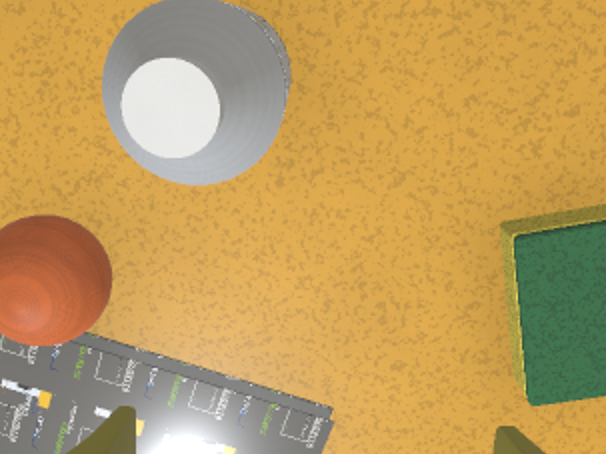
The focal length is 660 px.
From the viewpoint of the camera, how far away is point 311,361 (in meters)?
0.380

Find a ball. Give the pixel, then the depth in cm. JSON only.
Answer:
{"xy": [43, 281], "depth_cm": 29.9}

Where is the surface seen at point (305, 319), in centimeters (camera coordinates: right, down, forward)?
(0.1, 5.2, 37.2)

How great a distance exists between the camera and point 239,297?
1.209 ft

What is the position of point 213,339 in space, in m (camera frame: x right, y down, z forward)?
(-0.052, 0.065, 0.376)

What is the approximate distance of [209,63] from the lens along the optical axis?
21.3cm

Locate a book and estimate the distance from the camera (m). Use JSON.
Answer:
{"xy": [191, 451], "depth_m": 0.380}

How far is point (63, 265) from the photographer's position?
0.304m

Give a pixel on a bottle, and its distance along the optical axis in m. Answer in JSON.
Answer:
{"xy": [189, 95], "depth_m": 0.197}

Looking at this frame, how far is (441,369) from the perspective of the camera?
381mm

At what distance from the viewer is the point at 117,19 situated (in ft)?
1.068

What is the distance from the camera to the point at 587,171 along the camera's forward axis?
1.140 ft

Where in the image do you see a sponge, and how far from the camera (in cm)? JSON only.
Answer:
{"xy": [579, 303], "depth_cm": 33.6}

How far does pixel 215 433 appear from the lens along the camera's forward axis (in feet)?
1.236
